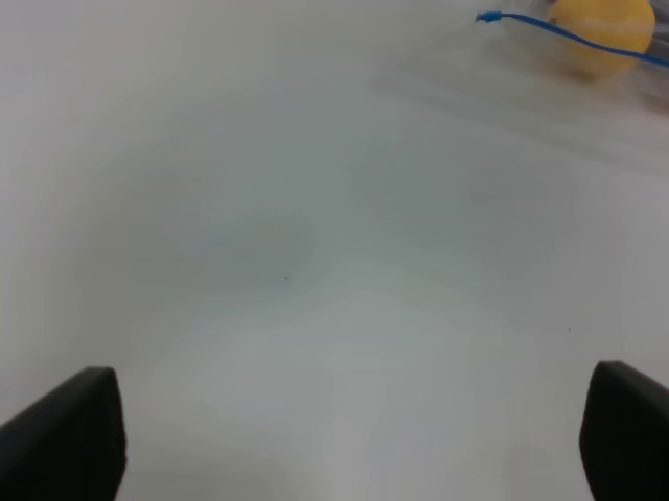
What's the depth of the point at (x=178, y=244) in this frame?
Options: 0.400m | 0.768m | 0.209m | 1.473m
0.400m
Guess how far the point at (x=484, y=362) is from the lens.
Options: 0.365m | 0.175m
0.365m
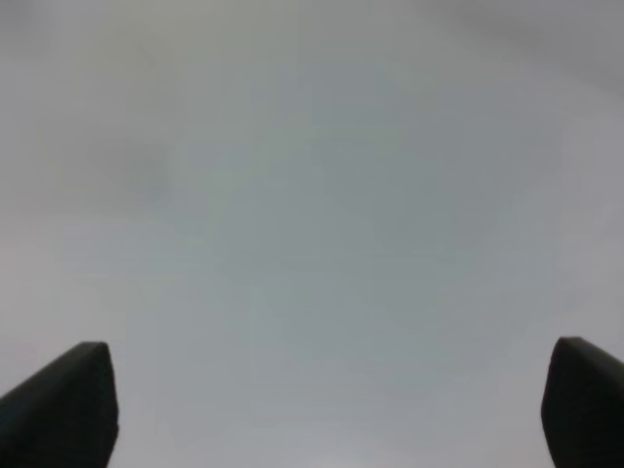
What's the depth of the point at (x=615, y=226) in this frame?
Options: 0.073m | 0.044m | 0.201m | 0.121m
0.201m
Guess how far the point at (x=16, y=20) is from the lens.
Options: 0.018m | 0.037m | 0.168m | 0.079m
0.168m
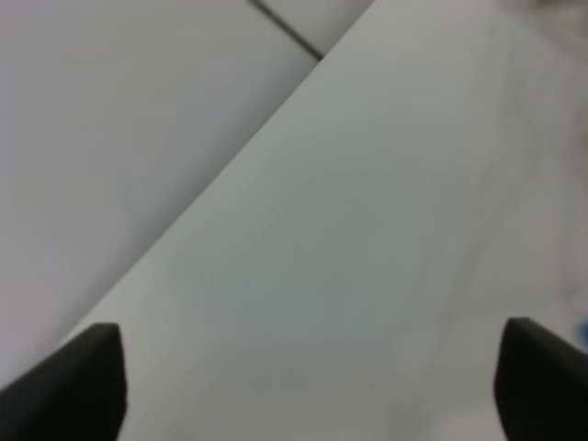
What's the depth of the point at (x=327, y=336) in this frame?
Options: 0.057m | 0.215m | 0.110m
0.215m
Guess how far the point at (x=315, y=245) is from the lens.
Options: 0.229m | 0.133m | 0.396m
0.229m
